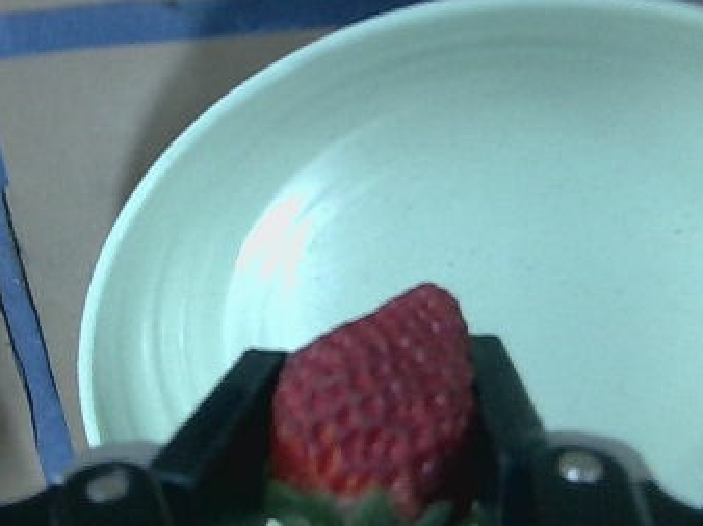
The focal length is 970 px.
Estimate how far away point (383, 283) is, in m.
0.235
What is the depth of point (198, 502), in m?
0.108
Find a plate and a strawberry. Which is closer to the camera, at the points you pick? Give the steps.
Plate: pixel (656, 196), depth ≈ 22.3 cm
Strawberry: pixel (373, 414), depth ≈ 12.6 cm
Compare the depths: 12.6 < 22.3
Answer: strawberry
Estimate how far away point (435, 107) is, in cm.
21.1
